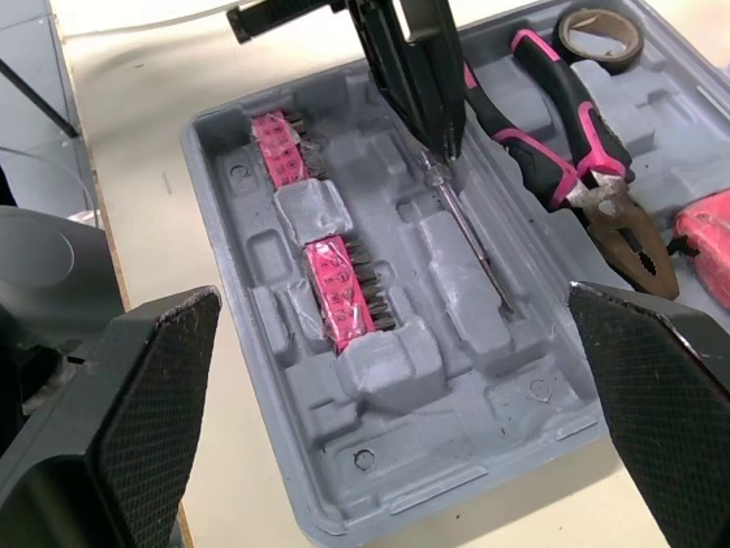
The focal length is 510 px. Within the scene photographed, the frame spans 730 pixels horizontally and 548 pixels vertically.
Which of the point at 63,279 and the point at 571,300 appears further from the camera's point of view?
the point at 63,279

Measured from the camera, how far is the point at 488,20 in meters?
0.257

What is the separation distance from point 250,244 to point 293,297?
0.139 ft

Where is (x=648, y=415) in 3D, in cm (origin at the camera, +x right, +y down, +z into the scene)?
(4.3, 2.1, 7.8)

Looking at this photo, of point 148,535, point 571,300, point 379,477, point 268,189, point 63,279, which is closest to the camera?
point 148,535

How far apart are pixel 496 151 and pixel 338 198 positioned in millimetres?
71

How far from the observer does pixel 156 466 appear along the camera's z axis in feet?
0.225

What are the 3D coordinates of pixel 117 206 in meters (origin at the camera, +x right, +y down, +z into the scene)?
(-0.143, -0.039, 0.289)

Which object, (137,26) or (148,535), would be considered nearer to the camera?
(148,535)

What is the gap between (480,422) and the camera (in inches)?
7.31

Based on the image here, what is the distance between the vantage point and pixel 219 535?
17.8 centimetres

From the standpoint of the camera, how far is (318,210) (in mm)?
213

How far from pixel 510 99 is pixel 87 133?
253 millimetres

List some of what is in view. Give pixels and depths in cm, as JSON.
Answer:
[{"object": "tape roll", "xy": [599, 35], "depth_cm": 26.2}, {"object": "tape measure", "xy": [726, 241], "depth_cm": 19.4}]

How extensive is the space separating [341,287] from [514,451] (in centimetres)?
8.3

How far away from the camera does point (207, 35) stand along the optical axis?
34.8 centimetres

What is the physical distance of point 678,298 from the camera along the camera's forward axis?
0.201 m

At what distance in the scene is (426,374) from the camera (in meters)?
0.181
